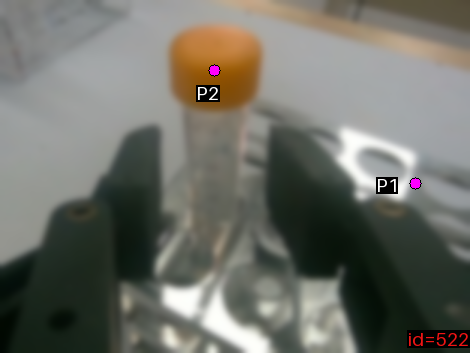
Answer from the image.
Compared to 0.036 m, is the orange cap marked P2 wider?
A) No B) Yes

A

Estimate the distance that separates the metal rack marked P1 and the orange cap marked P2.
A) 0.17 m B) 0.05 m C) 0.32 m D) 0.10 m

D

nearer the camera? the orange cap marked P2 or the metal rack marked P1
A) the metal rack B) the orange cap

B

